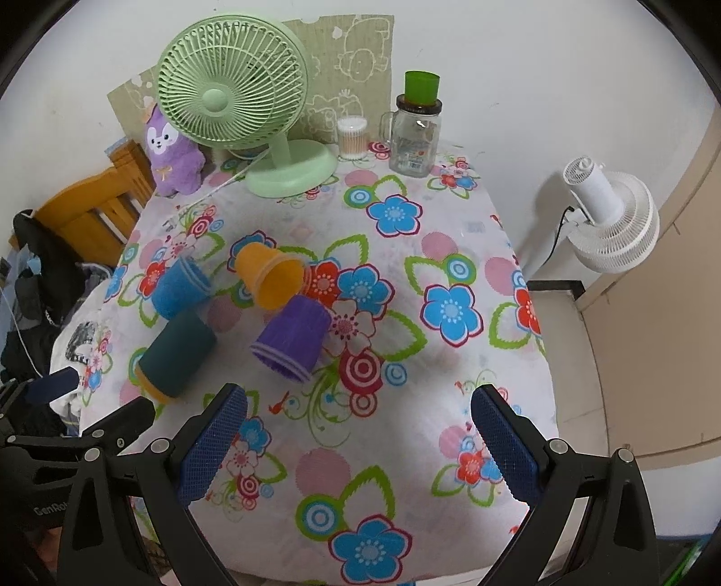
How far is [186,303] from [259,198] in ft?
0.763

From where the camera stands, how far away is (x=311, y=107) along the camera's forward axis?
43.6cm

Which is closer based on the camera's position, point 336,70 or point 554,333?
point 336,70

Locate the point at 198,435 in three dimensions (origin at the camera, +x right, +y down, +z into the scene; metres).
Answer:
(-0.052, 0.041, 0.073)

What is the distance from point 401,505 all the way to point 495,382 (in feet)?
0.566

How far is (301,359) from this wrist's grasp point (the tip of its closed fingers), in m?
0.131

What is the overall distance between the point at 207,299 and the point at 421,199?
36.3cm

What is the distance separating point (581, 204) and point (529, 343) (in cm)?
42.7

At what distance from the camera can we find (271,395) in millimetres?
291

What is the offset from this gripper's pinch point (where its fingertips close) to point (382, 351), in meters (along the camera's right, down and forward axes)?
(0.026, 0.012, 0.182)

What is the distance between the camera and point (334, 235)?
0.389 m

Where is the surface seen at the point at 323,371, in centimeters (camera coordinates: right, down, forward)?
(-3.9, 7.0, 30.3)

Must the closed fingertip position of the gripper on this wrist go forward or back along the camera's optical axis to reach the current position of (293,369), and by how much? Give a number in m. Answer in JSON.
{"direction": "forward", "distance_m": 0.112}

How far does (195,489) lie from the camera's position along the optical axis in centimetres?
6.1

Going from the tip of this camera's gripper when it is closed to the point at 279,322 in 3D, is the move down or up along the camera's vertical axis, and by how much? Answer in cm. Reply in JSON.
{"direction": "up", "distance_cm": 2.3}

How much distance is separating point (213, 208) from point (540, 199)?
0.838 meters

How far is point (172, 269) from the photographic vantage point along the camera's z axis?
0.969 feet

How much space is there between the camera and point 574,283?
1.102 metres

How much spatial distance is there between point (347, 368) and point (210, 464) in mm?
232

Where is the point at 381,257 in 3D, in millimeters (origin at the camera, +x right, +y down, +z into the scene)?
(30, -69, 369)

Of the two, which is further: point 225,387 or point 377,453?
point 377,453

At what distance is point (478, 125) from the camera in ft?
1.532

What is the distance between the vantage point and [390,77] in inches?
15.04

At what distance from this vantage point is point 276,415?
281 millimetres

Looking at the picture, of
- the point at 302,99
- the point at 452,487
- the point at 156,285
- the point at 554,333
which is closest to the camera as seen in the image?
the point at 452,487

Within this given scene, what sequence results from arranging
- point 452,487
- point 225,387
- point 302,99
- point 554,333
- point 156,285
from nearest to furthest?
point 225,387 → point 452,487 → point 302,99 → point 156,285 → point 554,333
